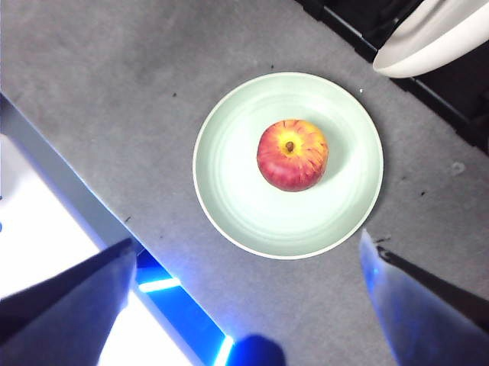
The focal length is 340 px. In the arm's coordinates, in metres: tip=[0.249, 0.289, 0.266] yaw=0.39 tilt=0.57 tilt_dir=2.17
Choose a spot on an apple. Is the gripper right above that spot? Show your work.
Apple: at (293, 146)
Going straight down, the gripper lands at: (277, 246)
Offset right in the image: about 0.017 m
Offset up in the image: about 0.092 m
Image right, in the arm's axes = (cos(yaw), sin(yaw)) = (cos(0.39), sin(0.39)) = (0.925, 0.380)
Image up, in the arm's axes = (-sin(yaw), cos(yaw)) = (-0.380, 0.925)
Move = offset right * image right + offset up * image up = 0.017 * (0.925, 0.380) + 0.092 * (-0.380, 0.925) = (-0.019, 0.092) m
Target = tip + move = (0.249, 0.289) + (-0.019, 0.092) = (0.230, 0.381) m
Distance to move = sqrt((-0.019)^2 + 0.092^2) = 0.094 m
Lined up (within 0.02 m)? 0.094 >= 0.02, so no
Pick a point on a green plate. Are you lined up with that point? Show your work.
Green plate: at (272, 223)
Going straight down, the gripper lands at: (277, 246)
Offset right in the image: about -0.006 m
Offset up in the image: about 0.025 m
Image right, in the arm's axes = (cos(yaw), sin(yaw)) = (cos(0.39), sin(0.39)) = (0.925, 0.380)
Image up, in the arm's axes = (-sin(yaw), cos(yaw)) = (-0.380, 0.925)
Move = offset right * image right + offset up * image up = -0.006 * (0.925, 0.380) + 0.025 * (-0.380, 0.925) = (-0.015, 0.021) m
Target = tip + move = (0.249, 0.289) + (-0.015, 0.021) = (0.234, 0.310) m
Distance to move = sqrt((-0.015)^2 + 0.021^2) = 0.026 m
Lined up (within 0.02 m)? 0.026 >= 0.02, so no
